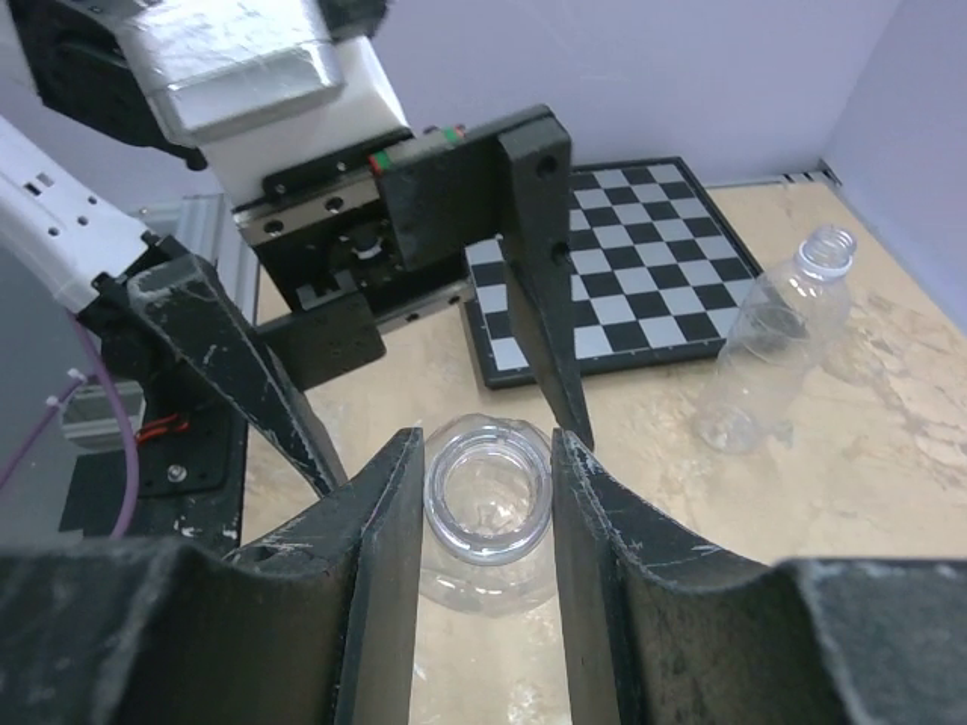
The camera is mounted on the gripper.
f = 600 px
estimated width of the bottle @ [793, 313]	6.4 centimetres
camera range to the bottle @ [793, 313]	38.4 centimetres
